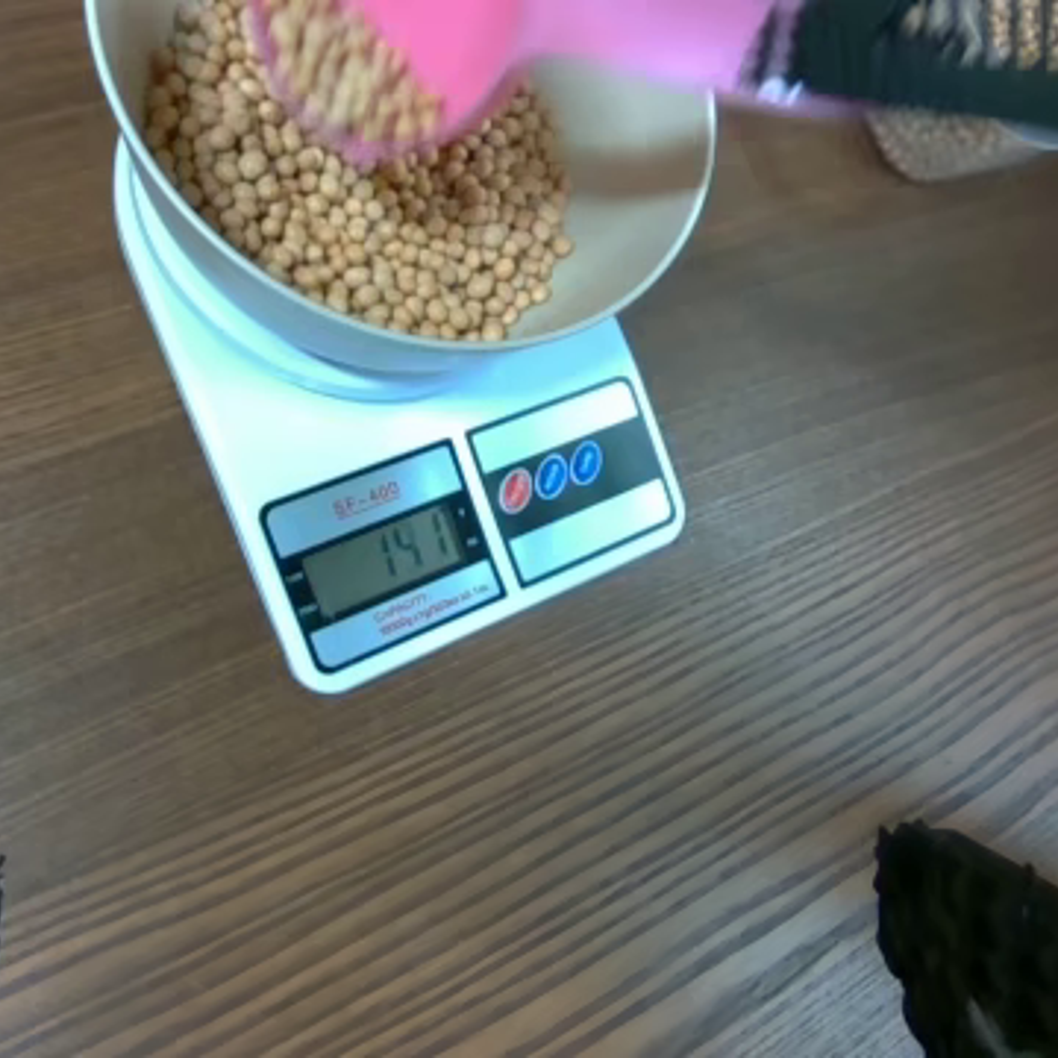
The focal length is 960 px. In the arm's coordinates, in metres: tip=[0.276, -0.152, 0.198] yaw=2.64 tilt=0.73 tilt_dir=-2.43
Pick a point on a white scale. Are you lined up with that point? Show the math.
White scale: at (436, 495)
Going straight down, the gripper lands at: (249, 780)
Offset right in the image: about 0.053 m
Offset up in the image: about 0.089 m
Image right, in the arm's axes = (cos(yaw), sin(yaw)) = (cos(2.64), sin(2.64)) = (-0.877, 0.481)
Image up, in the arm's axes = (-sin(yaw), cos(yaw)) = (-0.481, -0.877)
Move = offset right * image right + offset up * image up = 0.053 * (-0.877, 0.481) + 0.089 * (-0.481, -0.877) = (-0.089, -0.053) m
Goal = tip + move = (0.276, -0.152) + (-0.089, -0.053) = (0.187, -0.205) m
Length of the move = sqrt((-0.089)^2 + (-0.053)^2) = 0.104 m
Lined up (within 0.02 m)? 0.104 >= 0.02, so no
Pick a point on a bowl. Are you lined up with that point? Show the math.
Bowl: at (630, 121)
Going straight down, the gripper lands at: (249, 780)
Offset right in the image: about 0.097 m
Offset up in the image: about 0.198 m
Image right, in the arm's axes = (cos(yaw), sin(yaw)) = (cos(2.64), sin(2.64)) = (-0.877, 0.481)
Image up, in the arm's axes = (-sin(yaw), cos(yaw)) = (-0.481, -0.877)
Move = offset right * image right + offset up * image up = 0.097 * (-0.877, 0.481) + 0.198 * (-0.481, -0.877) = (-0.180, -0.127) m
Goal = tip + move = (0.276, -0.152) + (-0.180, -0.127) = (0.096, -0.279) m
Length of the move = sqrt((-0.180)^2 + (-0.127)^2) = 0.220 m
Lined up (within 0.02 m)? 0.220 >= 0.02, so no
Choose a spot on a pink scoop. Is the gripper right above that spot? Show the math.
Pink scoop: at (683, 42)
Going straight down, the gripper lands at: (249, 780)
Offset right in the image: about 0.068 m
Offset up in the image: about 0.157 m
Image right, in the arm's axes = (cos(yaw), sin(yaw)) = (cos(2.64), sin(2.64)) = (-0.877, 0.481)
Image up, in the arm's axes = (-sin(yaw), cos(yaw)) = (-0.481, -0.877)
Move = offset right * image right + offset up * image up = 0.068 * (-0.877, 0.481) + 0.157 * (-0.481, -0.877) = (-0.135, -0.105) m
Goal = tip + move = (0.276, -0.152) + (-0.135, -0.105) = (0.141, -0.257) m
Length of the move = sqrt((-0.135)^2 + (-0.105)^2) = 0.171 m
Lined up (within 0.02 m)? 0.171 >= 0.02, so no
